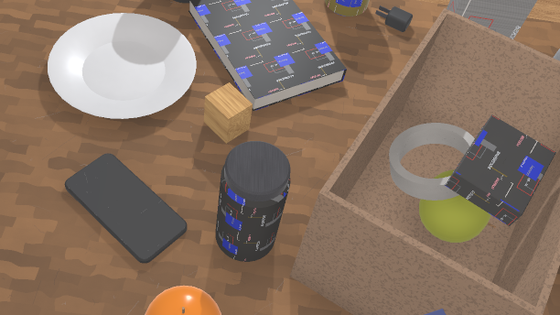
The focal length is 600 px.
The real-world distance between the plate near (122, 65) and the phone near (126, 207) is approximately 22.3 centimeters.
The real-world distance between point (529, 100) and the box near (500, 170) is approximately 14.5 centimeters.
The real-world distance between point (468, 178) and point (489, 249) is approximately 15.4 centimeters.
The real-world distance between point (72, 313) and point (548, 203) is approximately 50.0 centimeters.
The real-world distance between point (232, 284) and point (229, 93) is approximately 23.3 centimeters.
Checking the plate near (122, 65) against the box near (500, 170), the one with less depth is the box.
